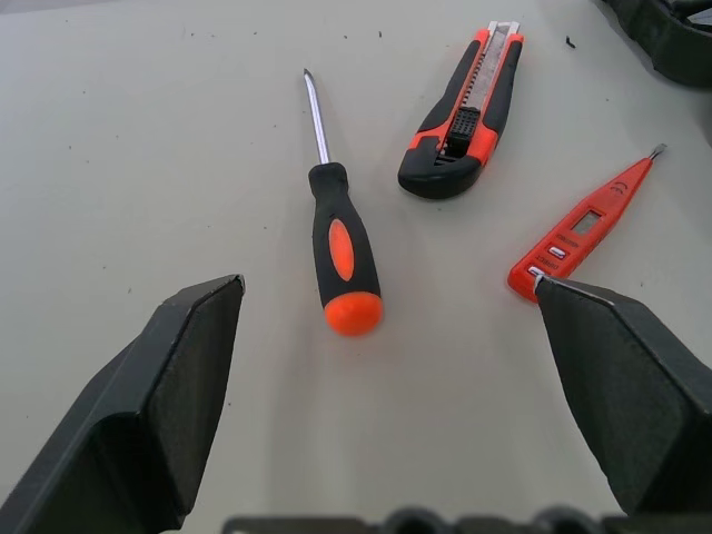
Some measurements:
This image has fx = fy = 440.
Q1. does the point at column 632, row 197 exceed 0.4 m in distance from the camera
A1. nope

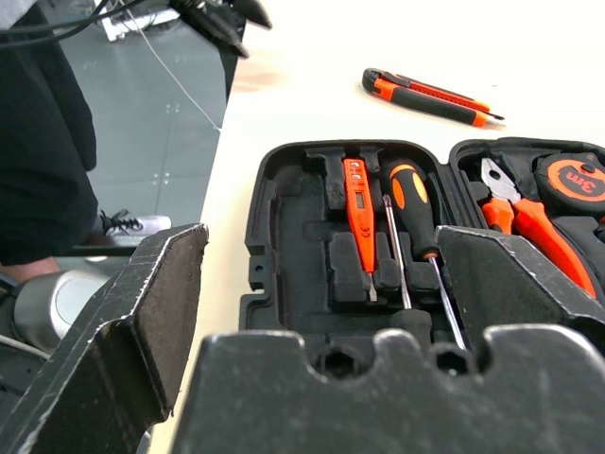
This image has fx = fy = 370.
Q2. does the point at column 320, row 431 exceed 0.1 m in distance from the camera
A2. nope

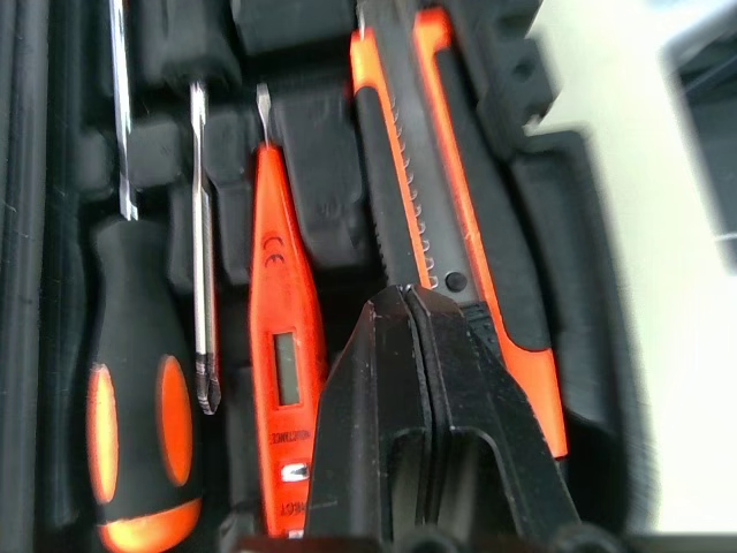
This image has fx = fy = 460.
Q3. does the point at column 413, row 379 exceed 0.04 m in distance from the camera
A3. yep

